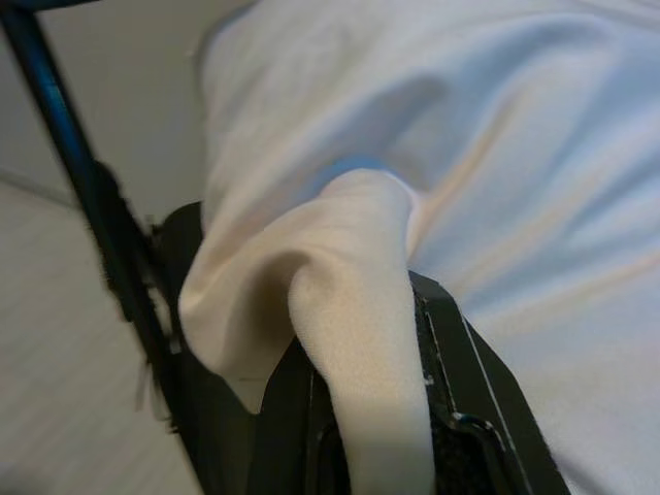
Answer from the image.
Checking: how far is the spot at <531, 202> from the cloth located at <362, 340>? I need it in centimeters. Around 6.4 centimetres, point to point.
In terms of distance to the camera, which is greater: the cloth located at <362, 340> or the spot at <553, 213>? the spot at <553, 213>
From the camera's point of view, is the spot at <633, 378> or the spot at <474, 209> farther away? My answer is the spot at <474, 209>.
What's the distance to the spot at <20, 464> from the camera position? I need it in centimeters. 74.8 centimetres from the camera.
